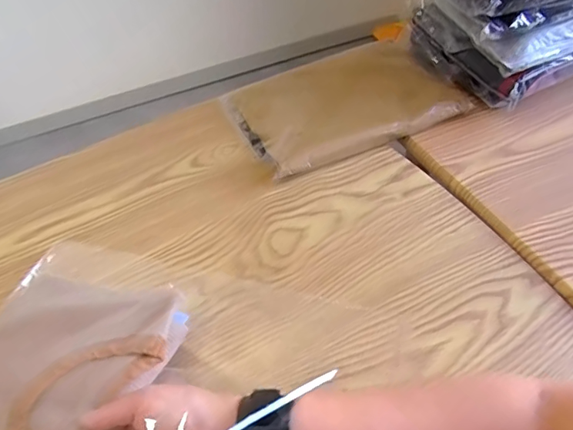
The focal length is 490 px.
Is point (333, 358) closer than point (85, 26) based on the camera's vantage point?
Yes

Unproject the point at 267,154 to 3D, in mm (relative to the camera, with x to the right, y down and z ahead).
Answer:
(-24, -77, 619)

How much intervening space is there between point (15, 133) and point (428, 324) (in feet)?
6.132

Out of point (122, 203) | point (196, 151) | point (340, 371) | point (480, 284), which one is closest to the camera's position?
point (340, 371)

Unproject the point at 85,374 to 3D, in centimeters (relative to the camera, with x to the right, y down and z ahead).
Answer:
(-15.5, 12.3, 38.3)

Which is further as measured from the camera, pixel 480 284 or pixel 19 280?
pixel 19 280

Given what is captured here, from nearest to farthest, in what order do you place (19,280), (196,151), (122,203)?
(19,280) → (122,203) → (196,151)

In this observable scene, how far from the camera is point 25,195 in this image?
65.5 centimetres

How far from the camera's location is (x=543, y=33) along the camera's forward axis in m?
0.569

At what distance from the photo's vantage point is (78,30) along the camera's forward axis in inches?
59.83

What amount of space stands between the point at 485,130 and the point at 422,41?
0.551ft

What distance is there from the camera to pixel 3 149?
1.899 metres

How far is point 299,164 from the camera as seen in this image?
1.937 ft

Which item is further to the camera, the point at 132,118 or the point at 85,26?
the point at 132,118

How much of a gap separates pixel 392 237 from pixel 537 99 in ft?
1.102

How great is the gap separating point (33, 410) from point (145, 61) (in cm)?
133.8

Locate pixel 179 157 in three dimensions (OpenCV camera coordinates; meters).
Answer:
(-0.144, -0.077, 0.659)

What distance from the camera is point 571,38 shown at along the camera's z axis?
57.3 centimetres

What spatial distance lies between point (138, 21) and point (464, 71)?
110.7cm

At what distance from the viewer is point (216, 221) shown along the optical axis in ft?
1.844

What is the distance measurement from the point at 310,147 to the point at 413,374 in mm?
297

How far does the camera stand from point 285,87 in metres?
0.684

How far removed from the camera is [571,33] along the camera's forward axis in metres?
0.577
